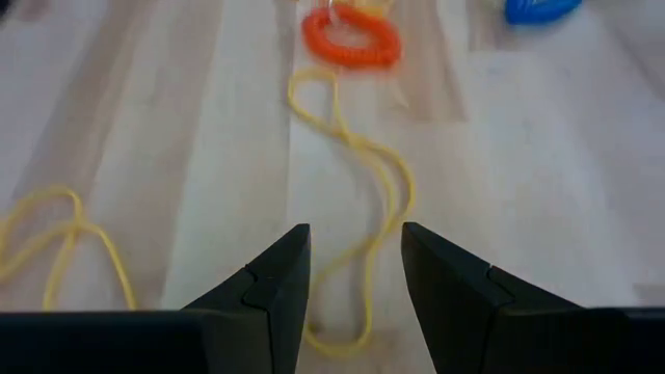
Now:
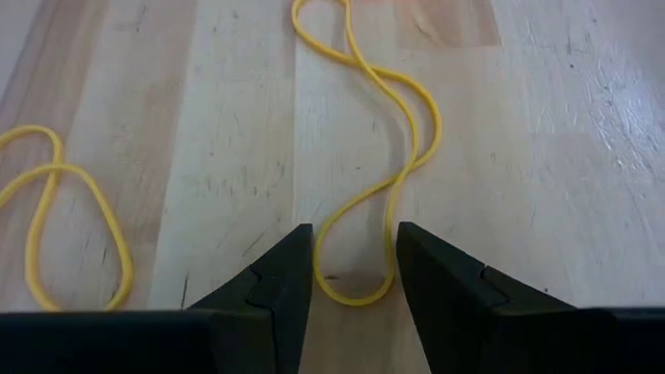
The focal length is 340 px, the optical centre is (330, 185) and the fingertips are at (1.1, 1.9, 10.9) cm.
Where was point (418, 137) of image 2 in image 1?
[393, 203]
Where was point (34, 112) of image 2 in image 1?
[58, 176]
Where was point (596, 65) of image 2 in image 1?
[550, 144]
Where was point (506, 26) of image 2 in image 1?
[472, 105]
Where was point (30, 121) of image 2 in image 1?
[55, 183]
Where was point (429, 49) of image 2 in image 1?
[405, 122]
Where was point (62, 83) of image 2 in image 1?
[85, 150]
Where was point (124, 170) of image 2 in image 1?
[135, 229]
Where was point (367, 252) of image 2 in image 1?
[349, 308]
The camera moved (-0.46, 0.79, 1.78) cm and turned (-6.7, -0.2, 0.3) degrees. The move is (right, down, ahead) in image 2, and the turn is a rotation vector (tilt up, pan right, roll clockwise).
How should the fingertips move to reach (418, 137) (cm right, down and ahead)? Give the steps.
Match in image 1: (393, 203)
Lens distortion: small
With the camera's turn undone = (393, 203) rotated by (6.7, 0.2, -0.3) degrees = (394, 163)
Shift in y = 163 - 137 = 26 px
Pixels from centre = 163 - 185 = -22 px
Depth = (focal length * move down - pixels from centre * move ahead) / shift = (340 * 0.79 - (-22) * 1.78) / 26 = (268.6 - (-39.16)) / 26 = 307.76 / 26 = 11.8 cm
Right of the camera = (x - centre x) * depth / focal length = (418 - 330) * 11.8 / 340 = 3.1 cm
Down from the camera = (y - centre y) * depth / focal length = (137 - 185) * 11.8 / 340 = -1.7 cm
Offset = (right, down, depth) - fingertips = (3.1, -1.7, 11.8) - (1.1, 1.9, 10.9) = (2.0, -3.6, 0.9) cm
Between the fingers? no
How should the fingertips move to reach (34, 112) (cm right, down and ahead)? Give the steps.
Match in image 1: (58, 176)
Lens distortion: small
With the camera's turn undone = (58, 176) rotated by (6.7, 0.2, -0.3) degrees = (57, 137)
Shift in y = 137 - 112 = 25 px
Pixels from centre = 137 - 185 = -48 px
Depth = (focal length * move down - pixels from centre * move ahead) / shift = (340 * 0.79 - (-48) * 1.78) / 25 = (268.6 - (-85.44)) / 25 = 354.04 / 25 = 14.2 cm
Right of the camera = (x - centre x) * depth / focal length = (34 - 330) * 14.2 / 340 = -12.4 cm
Down from the camera = (y - centre y) * depth / focal length = (112 - 185) * 14.2 / 340 = -3.0 cm
Offset = (right, down, depth) - fingertips = (-12.4, -3.0, 14.2) - (1.1, 1.9, 10.9) = (-13.5, -4.9, 3.3) cm
Between the fingers? no
